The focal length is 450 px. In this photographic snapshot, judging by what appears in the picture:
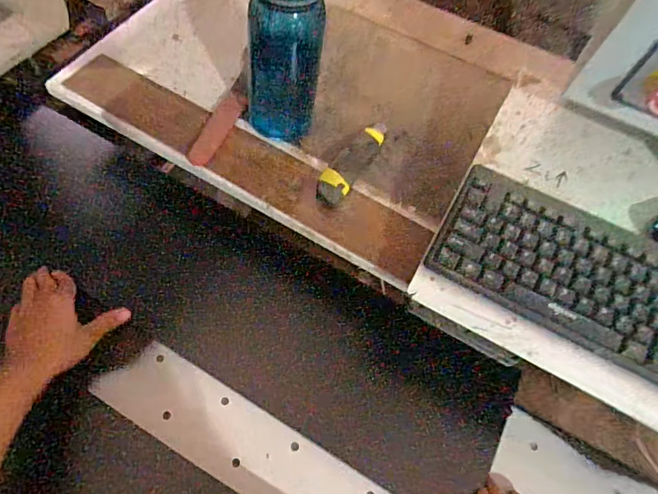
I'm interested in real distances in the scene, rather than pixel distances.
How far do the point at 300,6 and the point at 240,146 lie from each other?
0.184 meters

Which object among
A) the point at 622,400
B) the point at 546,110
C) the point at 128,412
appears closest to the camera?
the point at 622,400

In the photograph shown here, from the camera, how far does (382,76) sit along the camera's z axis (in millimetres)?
695

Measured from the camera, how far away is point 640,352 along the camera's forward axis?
45.5 centimetres

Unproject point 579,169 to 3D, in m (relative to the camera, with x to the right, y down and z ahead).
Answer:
(0.285, -0.089, 0.537)

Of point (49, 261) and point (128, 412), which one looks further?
point (49, 261)

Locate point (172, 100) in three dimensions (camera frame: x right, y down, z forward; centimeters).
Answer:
(-22.1, -20.6, 61.4)

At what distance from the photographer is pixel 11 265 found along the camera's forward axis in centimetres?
55.8

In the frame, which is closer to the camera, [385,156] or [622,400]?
[622,400]

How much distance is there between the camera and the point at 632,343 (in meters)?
0.458

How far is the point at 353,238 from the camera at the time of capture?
543 millimetres

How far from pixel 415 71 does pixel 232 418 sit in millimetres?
566

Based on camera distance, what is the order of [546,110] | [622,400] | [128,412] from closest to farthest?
[622,400]
[128,412]
[546,110]

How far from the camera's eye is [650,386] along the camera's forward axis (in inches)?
17.91

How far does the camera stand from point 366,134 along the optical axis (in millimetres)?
604

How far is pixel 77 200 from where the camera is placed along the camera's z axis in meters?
0.605

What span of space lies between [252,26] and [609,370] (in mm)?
509

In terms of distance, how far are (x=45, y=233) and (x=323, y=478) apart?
48.5cm

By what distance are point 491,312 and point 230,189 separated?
33.0cm

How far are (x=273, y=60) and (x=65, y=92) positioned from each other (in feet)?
1.040

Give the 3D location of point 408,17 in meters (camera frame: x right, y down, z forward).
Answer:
(0.130, -0.379, 0.752)

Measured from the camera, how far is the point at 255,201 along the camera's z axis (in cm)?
54.8
